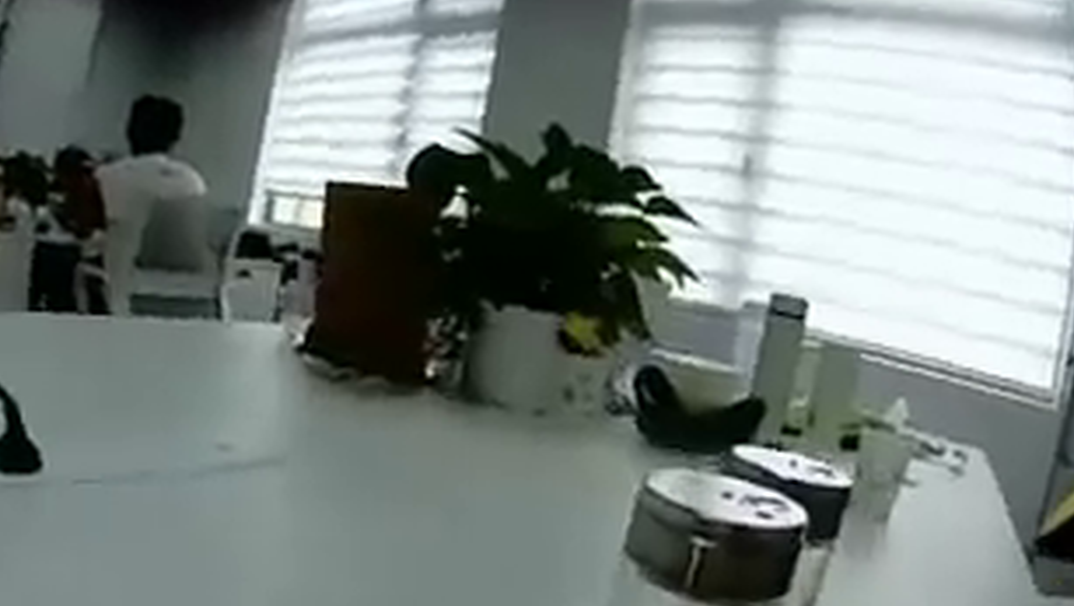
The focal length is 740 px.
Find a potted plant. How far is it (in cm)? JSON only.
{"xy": [547, 243], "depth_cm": 89.6}
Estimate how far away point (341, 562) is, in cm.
38.9
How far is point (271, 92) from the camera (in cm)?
419.1
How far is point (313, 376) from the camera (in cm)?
89.6
